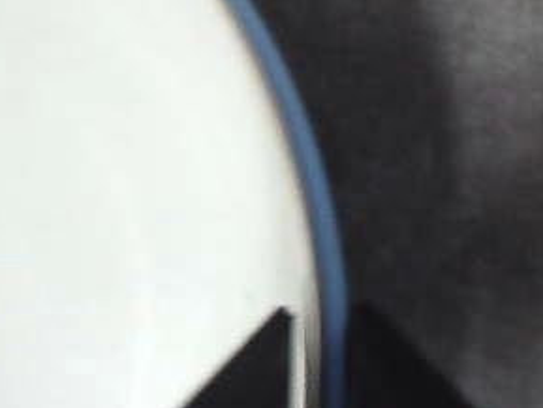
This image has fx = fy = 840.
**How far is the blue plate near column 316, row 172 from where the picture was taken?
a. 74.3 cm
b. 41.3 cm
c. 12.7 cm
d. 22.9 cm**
c

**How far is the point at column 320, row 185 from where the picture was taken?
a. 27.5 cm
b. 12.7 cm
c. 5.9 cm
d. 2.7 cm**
b

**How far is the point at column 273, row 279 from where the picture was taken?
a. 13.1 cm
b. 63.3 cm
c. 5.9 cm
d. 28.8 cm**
a

